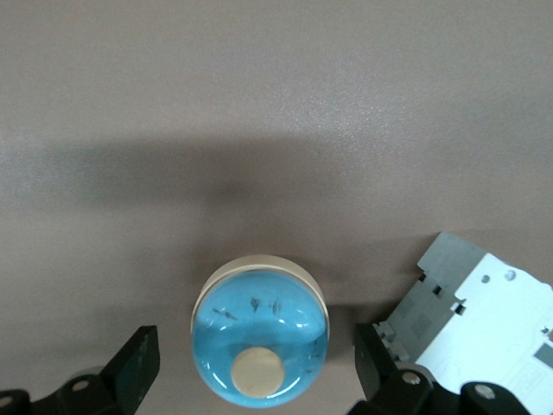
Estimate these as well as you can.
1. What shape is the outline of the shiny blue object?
Its outline is round.
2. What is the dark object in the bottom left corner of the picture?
It is one of the gripper's black fingers.
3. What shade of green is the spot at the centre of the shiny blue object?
It's beige, not green.
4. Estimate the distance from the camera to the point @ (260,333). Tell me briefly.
Roughly 12.5 centimeters.
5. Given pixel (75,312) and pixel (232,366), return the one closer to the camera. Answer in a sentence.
Pixel (232,366) is the nearer one.
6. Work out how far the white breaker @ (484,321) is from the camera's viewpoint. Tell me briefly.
12.5 centimeters, roughly.
